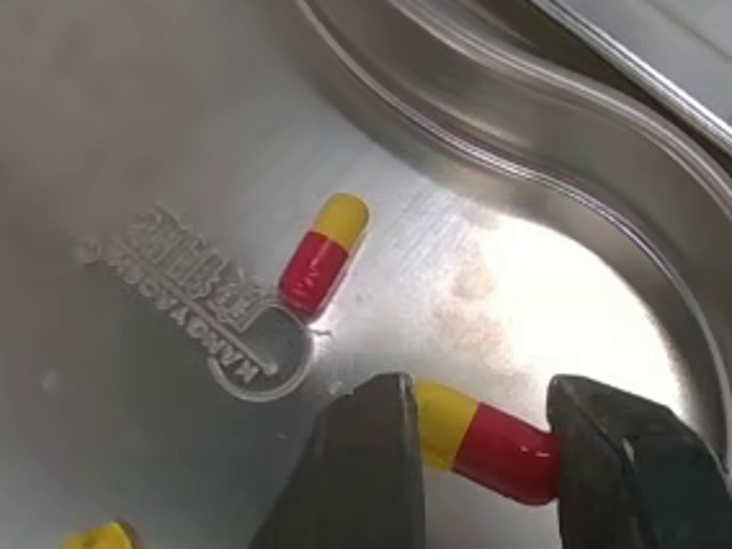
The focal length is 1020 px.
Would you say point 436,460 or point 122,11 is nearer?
point 436,460

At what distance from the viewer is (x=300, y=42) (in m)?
0.162

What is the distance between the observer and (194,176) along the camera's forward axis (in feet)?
0.517

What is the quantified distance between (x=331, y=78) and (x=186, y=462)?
2.46 inches

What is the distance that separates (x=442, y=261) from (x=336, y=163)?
23 mm

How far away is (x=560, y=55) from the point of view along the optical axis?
0.149 m

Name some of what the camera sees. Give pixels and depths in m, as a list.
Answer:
- red-yellow capsule (485,442): 0.127 m

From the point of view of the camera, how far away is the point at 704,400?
13.5 cm

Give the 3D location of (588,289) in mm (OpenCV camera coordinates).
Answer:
(32, 2, 145)

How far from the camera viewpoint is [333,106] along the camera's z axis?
15.8 cm

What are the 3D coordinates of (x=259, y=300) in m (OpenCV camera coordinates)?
(-0.015, 0.004, 0.150)

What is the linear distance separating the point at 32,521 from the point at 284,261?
0.167 ft

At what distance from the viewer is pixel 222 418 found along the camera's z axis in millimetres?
144

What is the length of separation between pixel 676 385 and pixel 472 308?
3.0cm

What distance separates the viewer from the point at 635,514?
0.070 meters

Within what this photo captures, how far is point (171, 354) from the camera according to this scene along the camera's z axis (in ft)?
0.486
